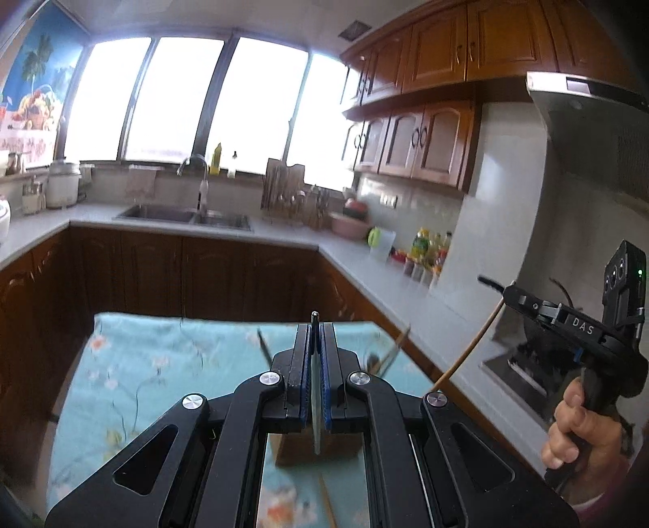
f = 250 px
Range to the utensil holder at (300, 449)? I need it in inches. about 11.0 inches
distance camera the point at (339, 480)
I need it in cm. about 27.8 centimeters
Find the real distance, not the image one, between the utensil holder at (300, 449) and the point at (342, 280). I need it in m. about 0.856 meters
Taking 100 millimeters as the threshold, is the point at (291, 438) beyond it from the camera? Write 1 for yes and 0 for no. 1
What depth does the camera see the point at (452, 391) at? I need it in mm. about 497 millimeters
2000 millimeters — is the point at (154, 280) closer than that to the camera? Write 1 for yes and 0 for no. 1
